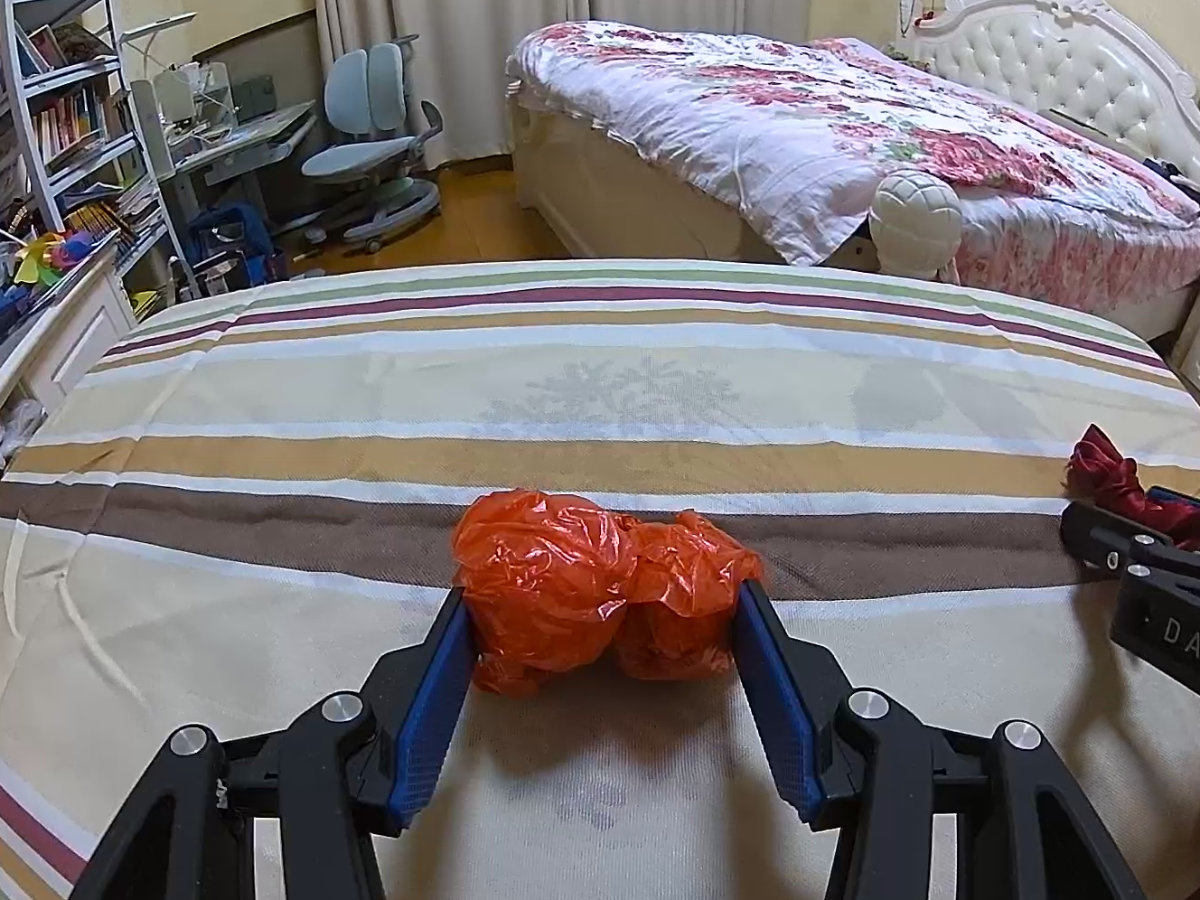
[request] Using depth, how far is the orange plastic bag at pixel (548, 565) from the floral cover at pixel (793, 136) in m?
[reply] Around 0.588 m.
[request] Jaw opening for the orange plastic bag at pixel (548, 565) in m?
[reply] My estimate is 0.032 m.
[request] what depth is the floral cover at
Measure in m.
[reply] Roughly 0.503 m.
